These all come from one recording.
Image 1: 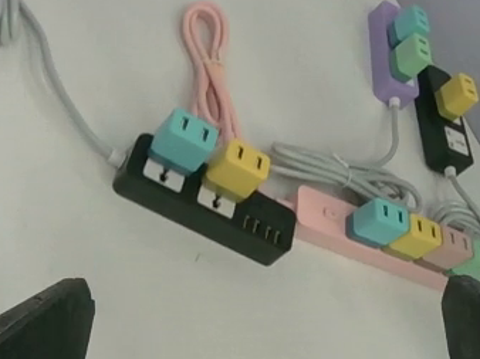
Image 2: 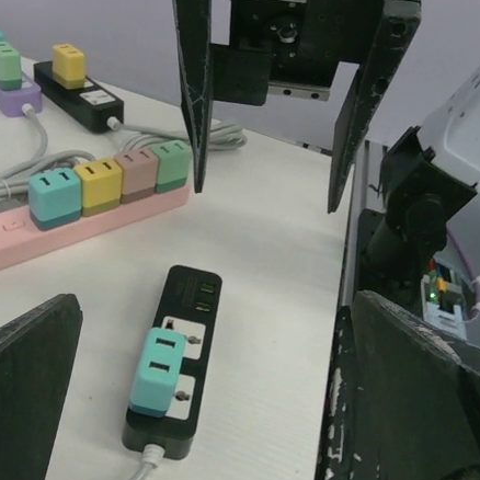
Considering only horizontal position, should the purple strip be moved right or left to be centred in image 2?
right
